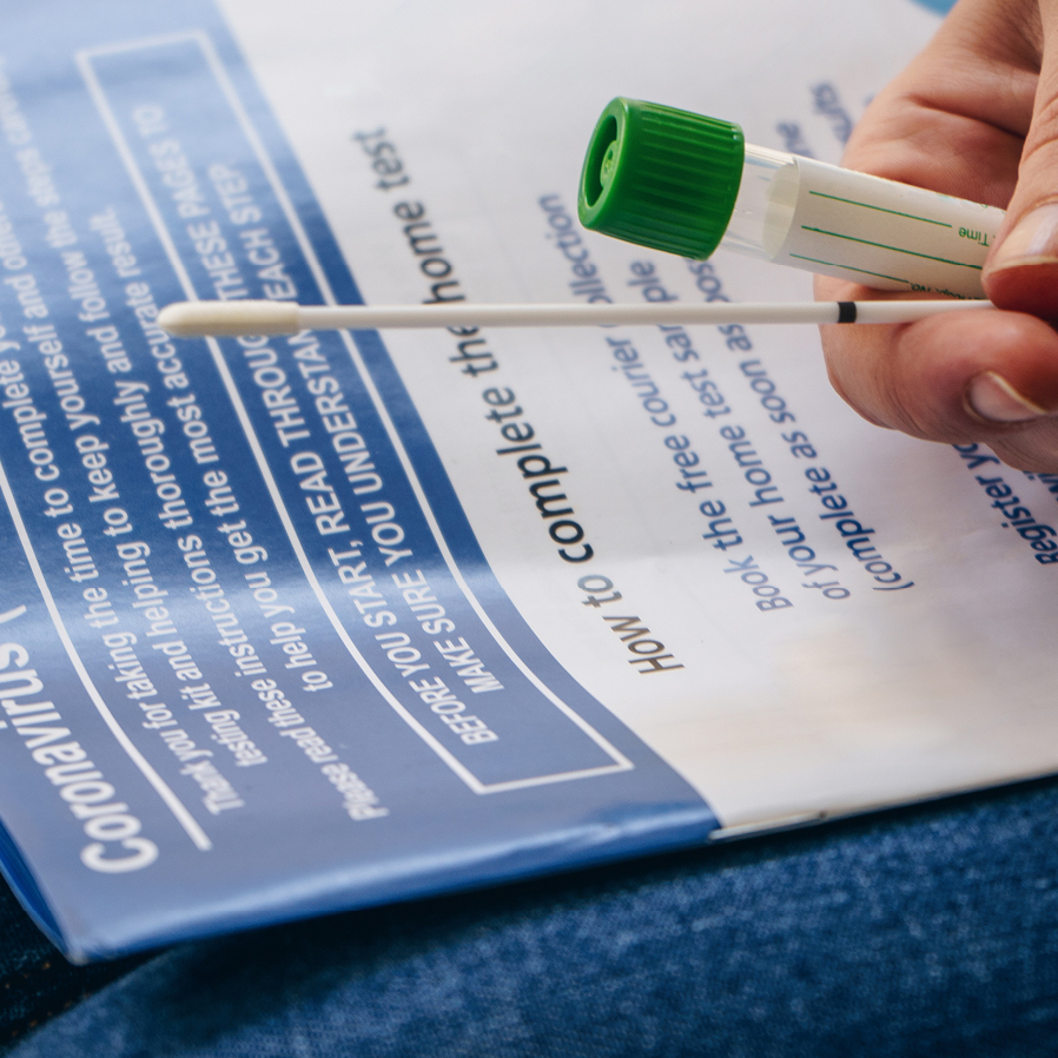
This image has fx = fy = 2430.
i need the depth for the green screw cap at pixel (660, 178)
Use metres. about 0.295 metres
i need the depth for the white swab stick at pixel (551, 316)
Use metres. about 0.291 metres
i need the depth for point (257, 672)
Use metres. about 0.303 metres
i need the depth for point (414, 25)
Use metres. about 0.400 metres
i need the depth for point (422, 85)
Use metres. about 0.391 metres
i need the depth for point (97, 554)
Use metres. about 0.318 metres
